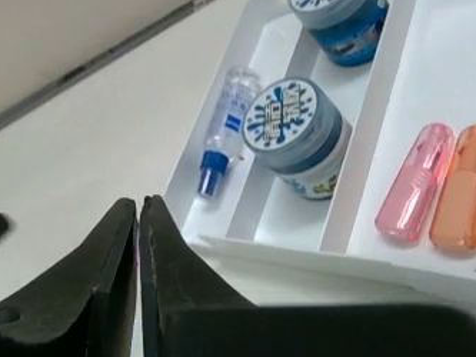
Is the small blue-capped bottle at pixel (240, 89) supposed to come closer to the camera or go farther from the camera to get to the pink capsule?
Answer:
closer
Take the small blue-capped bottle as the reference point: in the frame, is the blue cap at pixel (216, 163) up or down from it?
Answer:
down
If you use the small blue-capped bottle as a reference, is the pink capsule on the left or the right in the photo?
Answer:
right
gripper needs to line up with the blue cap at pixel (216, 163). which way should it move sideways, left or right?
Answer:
right
